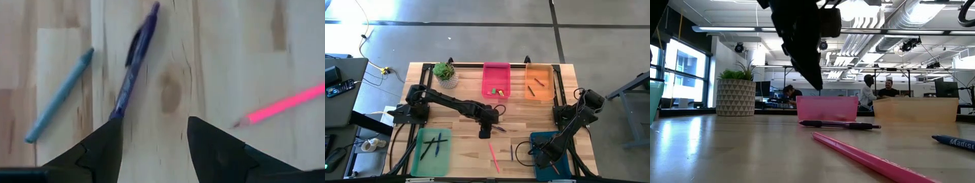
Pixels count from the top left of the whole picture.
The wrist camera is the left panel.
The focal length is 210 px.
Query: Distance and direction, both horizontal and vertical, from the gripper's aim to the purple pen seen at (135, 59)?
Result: I'd say 14 mm to the left and 20 mm up.
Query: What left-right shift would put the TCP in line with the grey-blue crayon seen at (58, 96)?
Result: That's 76 mm to the left.
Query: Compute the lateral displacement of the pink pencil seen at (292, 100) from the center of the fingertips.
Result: Around 127 mm to the right.
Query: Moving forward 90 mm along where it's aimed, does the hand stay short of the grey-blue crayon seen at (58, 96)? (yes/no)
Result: No
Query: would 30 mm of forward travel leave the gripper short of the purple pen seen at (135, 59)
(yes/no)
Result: Yes
